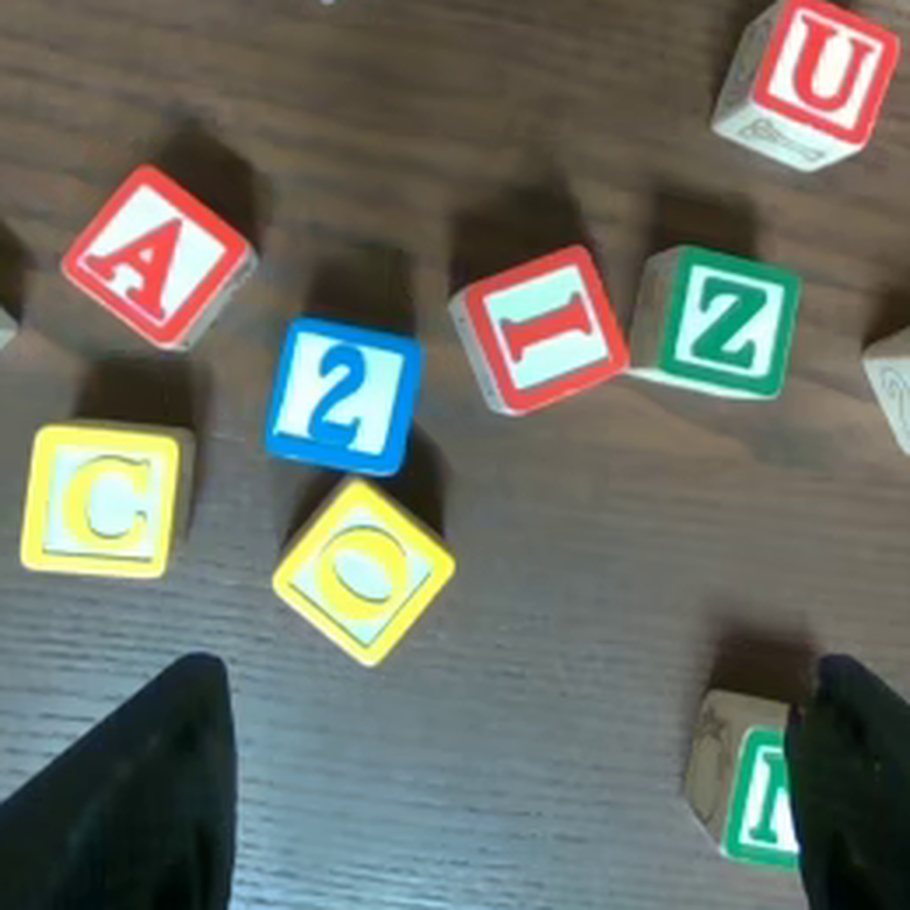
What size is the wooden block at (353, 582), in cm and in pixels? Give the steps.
Actual span ≈ 3.1 cm
Edge pixels: (316, 628), (409, 514)
Span in pixels = √((409 - 316)² + (628 - 514)²) = 147 px
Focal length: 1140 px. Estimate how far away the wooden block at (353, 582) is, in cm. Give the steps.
Distance = focal length · actual span / span in pixels = 1140 · 3.1 / 147 = 24.0 cm
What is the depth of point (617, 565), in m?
0.282
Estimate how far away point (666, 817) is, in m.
0.281
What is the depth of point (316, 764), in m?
0.270
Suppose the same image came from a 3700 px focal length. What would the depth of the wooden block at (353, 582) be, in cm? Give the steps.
Distance = focal length · actual span / span in pixels = 3700 · 3.1 / 147 = 78.0 cm
